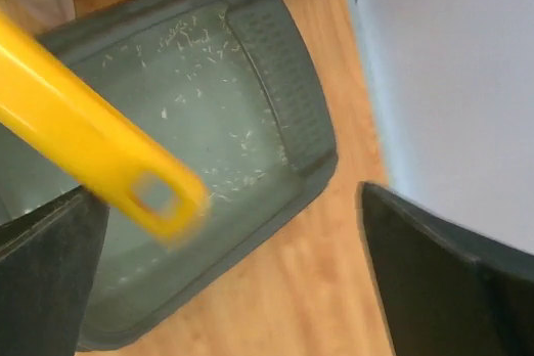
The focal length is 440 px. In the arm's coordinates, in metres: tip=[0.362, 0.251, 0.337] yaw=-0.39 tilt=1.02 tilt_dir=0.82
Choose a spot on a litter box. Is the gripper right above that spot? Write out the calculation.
Litter box: at (191, 54)
Where the gripper would land: (73, 172)
Offset right in the image: about 0.119 m
Offset up in the image: about 0.124 m
Image right, in the arm's axes = (cos(yaw), sin(yaw)) = (cos(-0.39), sin(-0.39)) = (0.925, -0.380)
Image up, in the arm's axes = (-sin(yaw), cos(yaw)) = (0.380, 0.925)
Move = offset right * image right + offset up * image up = 0.119 * (0.925, -0.380) + 0.124 * (0.380, 0.925) = (0.157, 0.069) m
New position = tip + move = (0.362, 0.251) + (0.157, 0.069) = (0.519, 0.320) m
Length of the move = sqrt(0.157^2 + 0.069^2) = 0.171 m
Lined up (within 0.02 m)? 0.171 >= 0.02, so no
